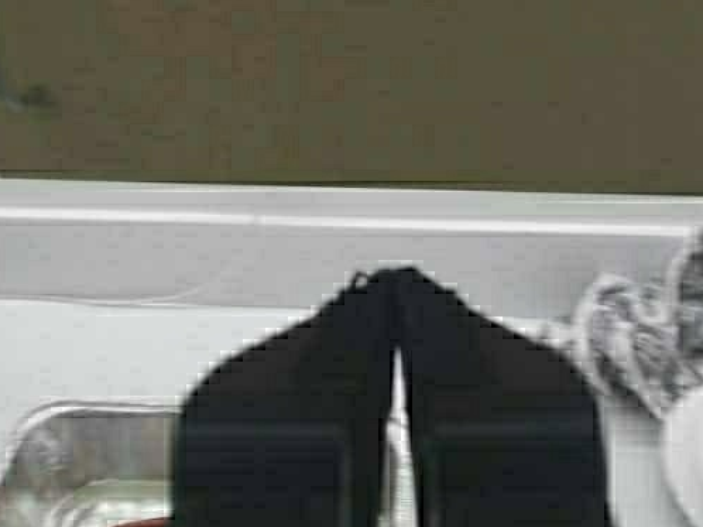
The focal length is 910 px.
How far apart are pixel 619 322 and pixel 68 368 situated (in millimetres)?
442

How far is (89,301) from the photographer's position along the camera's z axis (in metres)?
0.846

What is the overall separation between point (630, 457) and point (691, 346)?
9.9 centimetres

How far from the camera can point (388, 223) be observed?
745mm

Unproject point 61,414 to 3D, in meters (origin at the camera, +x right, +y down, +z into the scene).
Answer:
(-0.195, 0.102, 0.634)

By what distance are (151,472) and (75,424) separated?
0.060 metres

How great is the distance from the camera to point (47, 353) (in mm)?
783

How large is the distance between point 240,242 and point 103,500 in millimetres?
241

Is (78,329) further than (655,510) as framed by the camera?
Yes

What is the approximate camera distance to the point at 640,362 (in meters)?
0.637

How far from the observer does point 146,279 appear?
82.7cm

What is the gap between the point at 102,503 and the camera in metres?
0.636

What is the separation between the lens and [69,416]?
633 mm

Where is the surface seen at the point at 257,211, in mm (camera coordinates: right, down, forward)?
(-79, -44, 776)

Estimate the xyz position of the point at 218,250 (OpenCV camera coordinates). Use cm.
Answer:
(-11.4, -1.1, 79.2)

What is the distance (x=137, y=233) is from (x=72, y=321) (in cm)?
10.0

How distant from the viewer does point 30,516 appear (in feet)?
2.076

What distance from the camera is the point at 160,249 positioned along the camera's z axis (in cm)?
80.4

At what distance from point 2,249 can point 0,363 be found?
118 mm
